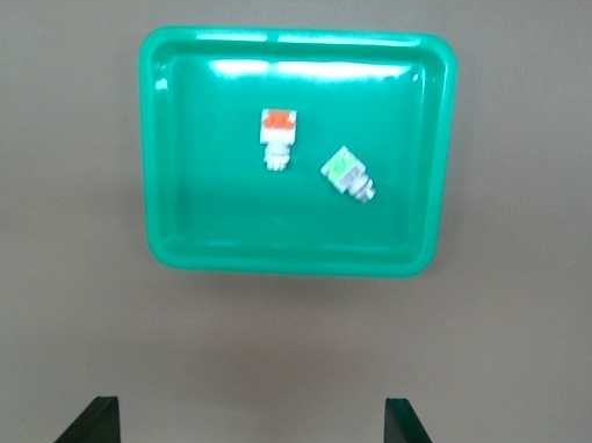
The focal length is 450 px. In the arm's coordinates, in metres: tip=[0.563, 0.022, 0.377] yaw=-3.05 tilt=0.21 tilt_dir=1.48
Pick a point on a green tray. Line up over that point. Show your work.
Green tray: pixel (174, 188)
Where the gripper would land: (285, 196)
Offset right in the picture ≈ -0.130 m
Offset up in the picture ≈ 0.012 m
Picture right, in the arm's axes = (cos(yaw), sin(yaw)) = (cos(-3.05), sin(-3.05)) = (-0.996, -0.091)
Picture up, in the arm's axes = (-sin(yaw), cos(yaw)) = (0.091, -0.996)
Move = offset right · picture right + offset up · picture up = -0.130 · (-0.996, -0.091) + 0.012 · (0.091, -0.996) = (0.131, 0.000) m
Goal = tip + move = (0.563, 0.022) + (0.131, 0.000) = (0.694, 0.022) m
Length of the move = √(0.131² + 0.000²) = 0.131 m
Lined up before the move (within 0.02 m)? 0.131 ≥ 0.02, so no
